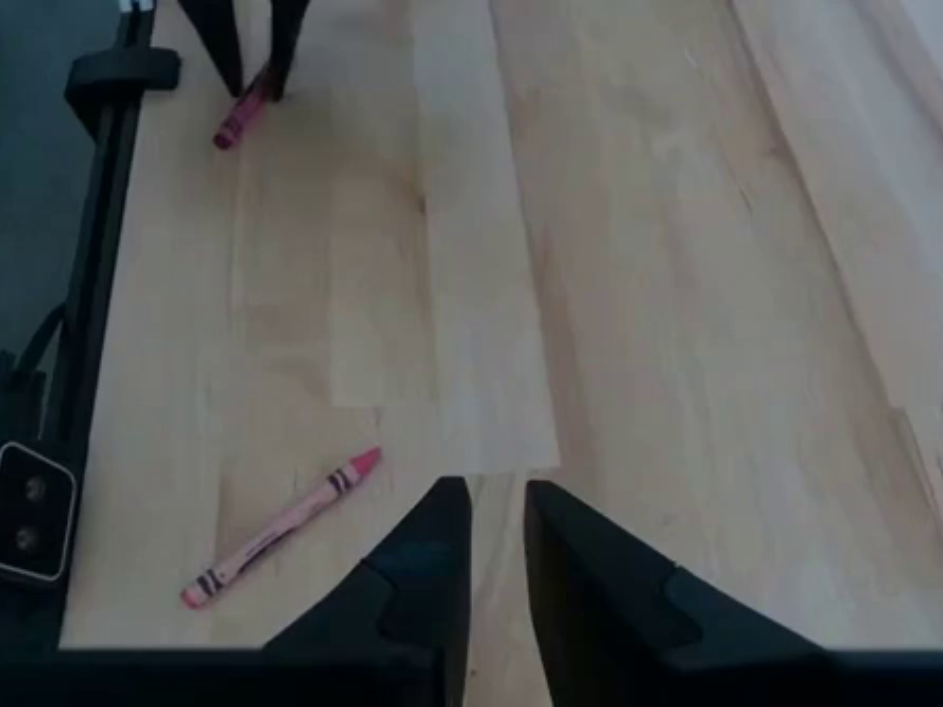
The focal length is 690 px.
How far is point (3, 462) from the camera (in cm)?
23.3
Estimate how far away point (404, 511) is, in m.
0.27
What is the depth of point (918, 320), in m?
0.30
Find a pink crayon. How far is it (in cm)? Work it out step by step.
Pixel: (204, 589)
Edges: (184, 604), (379, 450)
Size in the image = √((379 - 184)² + (604 - 450)²) = 248 px
True size ≈ 9.3 cm
Depth = focal length · true size / size in the image = 690 · 9.3 / 248 = 25.9 cm
